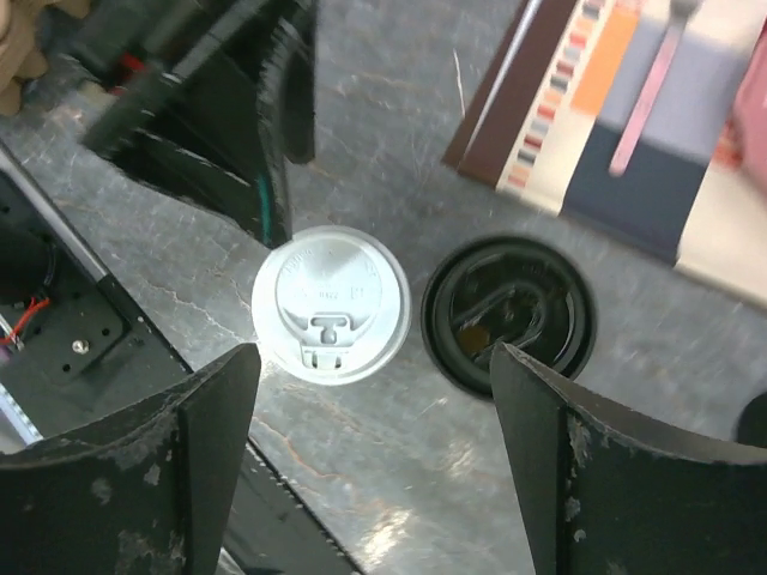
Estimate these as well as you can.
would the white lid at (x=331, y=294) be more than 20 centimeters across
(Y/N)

N

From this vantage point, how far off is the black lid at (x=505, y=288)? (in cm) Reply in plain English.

The photo places the black lid at (x=505, y=288) at a depth of 23.3 centimeters.

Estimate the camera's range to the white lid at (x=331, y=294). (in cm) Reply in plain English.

The distance from the camera to the white lid at (x=331, y=294) is 25.9 centimeters.

